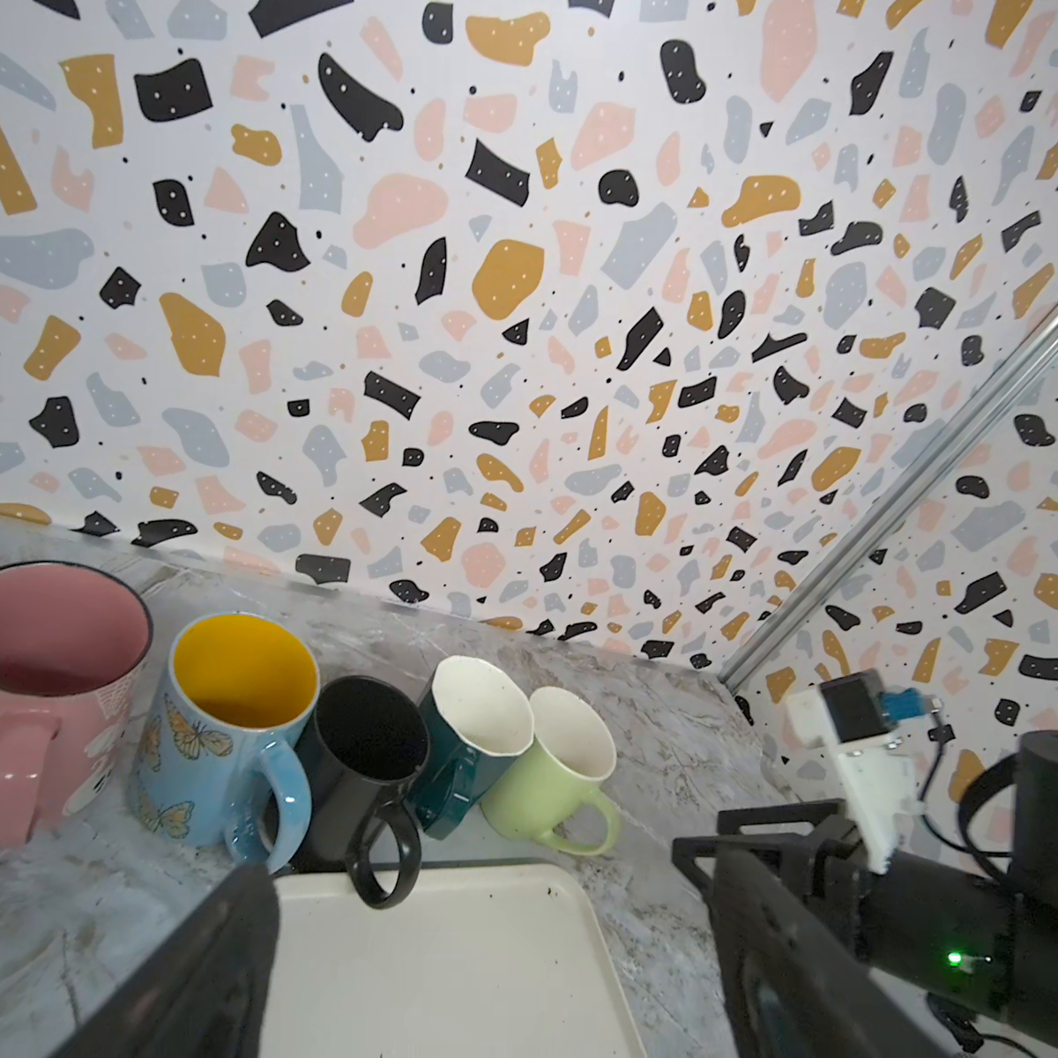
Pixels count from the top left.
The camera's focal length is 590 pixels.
(1) What is the distance between the camera and the black mug seen at 362,747? No need to be exact.
Solution: approx. 17 inches
(2) please estimate depth for the green mug seen at 562,769
No need to be exact.
Solution: approx. 17 inches
(3) Work out how far the blue mug seen at 239,677 is from the camera's viewpoint. No need to be exact.
Solution: approx. 15 inches
(4) Camera distance of the pink mug seen at 45,626? No need to be exact.
Solution: approx. 13 inches
